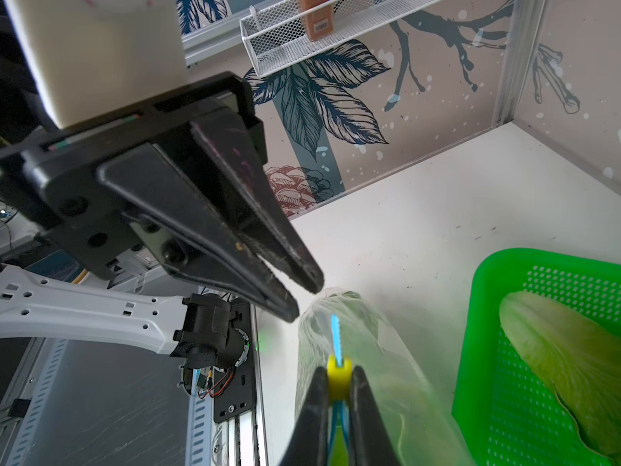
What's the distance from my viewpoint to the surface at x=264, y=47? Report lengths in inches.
16.8 inches

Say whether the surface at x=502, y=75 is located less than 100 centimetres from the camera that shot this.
yes

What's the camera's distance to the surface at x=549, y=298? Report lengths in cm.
31.1 centimetres

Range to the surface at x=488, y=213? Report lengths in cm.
48.3 centimetres

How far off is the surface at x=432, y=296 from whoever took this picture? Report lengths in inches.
17.1 inches

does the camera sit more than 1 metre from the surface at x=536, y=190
no

